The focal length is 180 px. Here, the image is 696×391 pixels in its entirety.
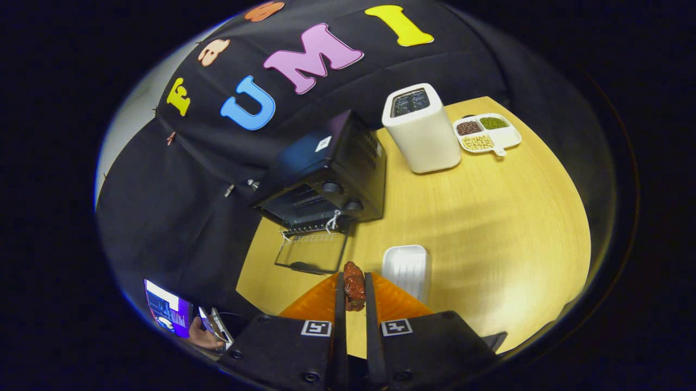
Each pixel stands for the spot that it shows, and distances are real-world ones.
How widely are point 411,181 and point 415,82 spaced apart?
50.8 cm

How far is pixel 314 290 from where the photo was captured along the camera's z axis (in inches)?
4.23

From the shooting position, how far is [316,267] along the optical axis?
41.9 centimetres

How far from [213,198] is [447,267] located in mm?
1376

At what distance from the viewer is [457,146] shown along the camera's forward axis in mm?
297

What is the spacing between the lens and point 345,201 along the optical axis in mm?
330

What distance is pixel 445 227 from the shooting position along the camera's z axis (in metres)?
0.289

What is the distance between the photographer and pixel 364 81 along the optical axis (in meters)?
0.546

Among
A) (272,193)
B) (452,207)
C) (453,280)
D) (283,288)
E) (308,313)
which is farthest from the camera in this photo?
(283,288)

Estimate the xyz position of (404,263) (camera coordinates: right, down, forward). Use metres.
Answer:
(0.084, 0.115, 0.270)

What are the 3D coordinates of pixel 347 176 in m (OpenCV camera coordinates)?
(-0.010, -0.049, 0.290)

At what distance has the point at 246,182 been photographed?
1082 millimetres

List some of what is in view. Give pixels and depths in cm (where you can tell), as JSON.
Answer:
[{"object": "wooden table", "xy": [489, 228], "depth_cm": 23.2}, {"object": "white ribbed dish", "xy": [406, 269], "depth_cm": 26.2}, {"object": "black toaster oven", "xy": [331, 176], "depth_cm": 28.2}, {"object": "white pop-up toaster", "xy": [421, 130], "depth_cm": 27.4}, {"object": "screen", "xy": [166, 310]}]

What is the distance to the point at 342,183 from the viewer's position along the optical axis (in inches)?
11.60

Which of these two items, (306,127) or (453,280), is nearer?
(453,280)

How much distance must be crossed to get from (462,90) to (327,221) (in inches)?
30.65

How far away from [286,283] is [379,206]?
1.238 feet

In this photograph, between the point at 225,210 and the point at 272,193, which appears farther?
the point at 225,210
